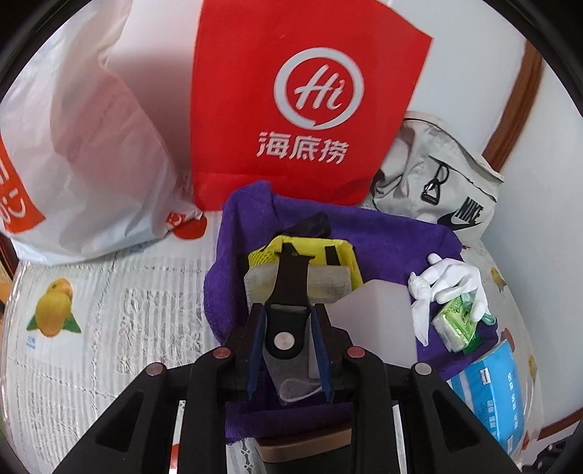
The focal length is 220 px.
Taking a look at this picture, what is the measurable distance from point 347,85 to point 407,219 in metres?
0.197

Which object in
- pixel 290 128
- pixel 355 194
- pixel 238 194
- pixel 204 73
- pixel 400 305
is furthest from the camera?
pixel 355 194

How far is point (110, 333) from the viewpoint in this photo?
137mm

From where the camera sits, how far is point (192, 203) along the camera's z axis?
0.244 m

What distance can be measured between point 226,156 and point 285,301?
0.510 ft

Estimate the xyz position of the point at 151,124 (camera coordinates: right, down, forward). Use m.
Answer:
(-0.124, -0.117, 0.150)

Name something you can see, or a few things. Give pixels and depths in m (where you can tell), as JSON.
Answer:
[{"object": "yellow mesh pouch", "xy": [342, 255]}, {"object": "purple towel", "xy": [386, 233], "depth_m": 0.281}, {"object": "white plastic bag", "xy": [91, 146]}]

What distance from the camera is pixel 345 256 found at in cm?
20.7

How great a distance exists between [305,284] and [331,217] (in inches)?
5.29

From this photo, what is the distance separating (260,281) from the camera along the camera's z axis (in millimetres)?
162

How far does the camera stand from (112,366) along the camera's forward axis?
122 millimetres

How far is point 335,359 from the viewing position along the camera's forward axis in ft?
0.250

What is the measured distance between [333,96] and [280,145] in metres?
0.072

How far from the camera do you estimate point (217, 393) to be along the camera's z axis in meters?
0.059

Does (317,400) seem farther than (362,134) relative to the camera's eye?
No

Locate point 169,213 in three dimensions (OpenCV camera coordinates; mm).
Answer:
(-129, -44, 218)

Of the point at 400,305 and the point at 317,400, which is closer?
the point at 400,305

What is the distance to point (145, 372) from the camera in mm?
60
